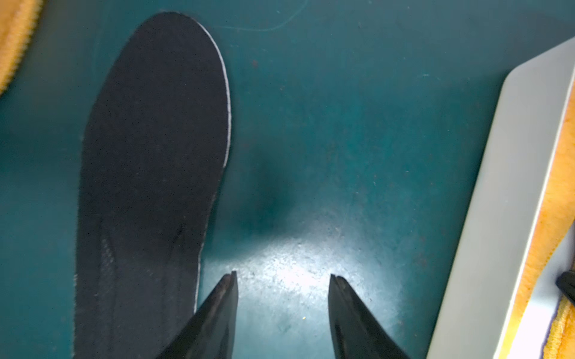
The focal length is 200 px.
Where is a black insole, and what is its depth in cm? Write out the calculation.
Location: (149, 186)
Opposite edges: (80, 181), (215, 192)
Size in the image = sqrt((215 - 80)^2 + (192 - 181)^2) = 135 px
Actual size ≈ 8.1 cm
Distance from the camera = focal length * actual size / size in the image = 200 * 8.1 / 135 = 12.0 cm
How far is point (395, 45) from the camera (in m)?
0.137
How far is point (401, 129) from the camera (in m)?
0.141
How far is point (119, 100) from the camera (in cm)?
11.9
